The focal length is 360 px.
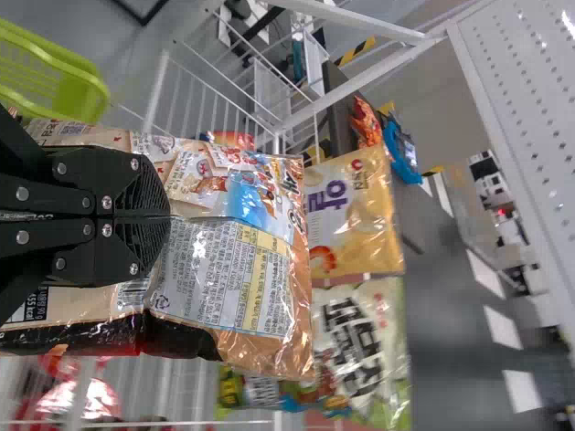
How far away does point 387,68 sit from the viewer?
0.580 m

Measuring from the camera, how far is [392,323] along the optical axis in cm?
40.9

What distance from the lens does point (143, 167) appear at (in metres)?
0.154

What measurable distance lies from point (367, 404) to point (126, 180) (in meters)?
0.352

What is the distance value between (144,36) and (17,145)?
82.37 inches

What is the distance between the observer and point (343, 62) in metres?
2.364

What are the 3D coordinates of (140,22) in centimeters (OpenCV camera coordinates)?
(-76.3, -100.6, 185.3)

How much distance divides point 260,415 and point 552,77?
528 mm

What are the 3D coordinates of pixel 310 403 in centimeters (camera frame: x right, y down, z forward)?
(2.4, 20.0, 38.0)

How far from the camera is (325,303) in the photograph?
1.417 ft

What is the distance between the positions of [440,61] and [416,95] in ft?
0.667

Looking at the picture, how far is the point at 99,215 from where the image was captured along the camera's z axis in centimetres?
13.0

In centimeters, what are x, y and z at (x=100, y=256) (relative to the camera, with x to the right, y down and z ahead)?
(-6.7, 1.5, 12.8)

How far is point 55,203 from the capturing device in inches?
4.31

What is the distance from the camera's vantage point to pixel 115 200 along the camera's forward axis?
138mm

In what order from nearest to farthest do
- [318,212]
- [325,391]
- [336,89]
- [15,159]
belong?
[15,159], [325,391], [318,212], [336,89]

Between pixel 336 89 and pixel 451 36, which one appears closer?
pixel 451 36

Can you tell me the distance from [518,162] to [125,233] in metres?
0.400

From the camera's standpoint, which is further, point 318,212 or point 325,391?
point 318,212

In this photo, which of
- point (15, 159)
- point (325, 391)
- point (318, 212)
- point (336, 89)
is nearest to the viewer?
point (15, 159)

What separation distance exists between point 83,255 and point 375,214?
36.4 cm

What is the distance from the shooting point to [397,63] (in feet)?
1.874

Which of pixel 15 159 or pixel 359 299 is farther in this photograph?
pixel 359 299
